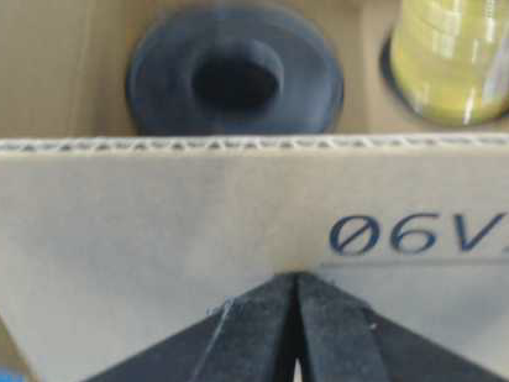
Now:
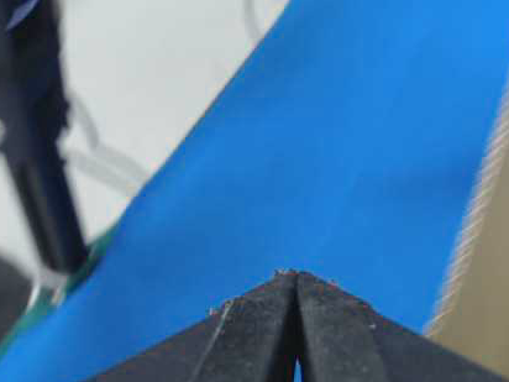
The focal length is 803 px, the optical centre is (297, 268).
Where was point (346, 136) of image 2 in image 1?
out of view
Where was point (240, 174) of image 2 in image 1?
out of view
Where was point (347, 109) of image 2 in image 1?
out of view
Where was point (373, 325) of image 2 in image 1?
on the gripper
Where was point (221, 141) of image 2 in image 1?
out of view
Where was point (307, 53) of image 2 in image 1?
out of view
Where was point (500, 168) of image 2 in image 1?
out of view
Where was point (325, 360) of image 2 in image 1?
on the gripper
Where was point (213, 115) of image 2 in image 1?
out of view
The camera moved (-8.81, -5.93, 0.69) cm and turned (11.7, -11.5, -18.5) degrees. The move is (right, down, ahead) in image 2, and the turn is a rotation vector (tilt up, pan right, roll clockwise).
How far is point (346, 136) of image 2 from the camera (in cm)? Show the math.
Match in image 1: out of view, so can't triangulate
Depth ≈ 56.1 cm
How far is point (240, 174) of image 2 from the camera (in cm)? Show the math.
Match in image 1: out of view, so can't triangulate
Depth ≈ 52.7 cm
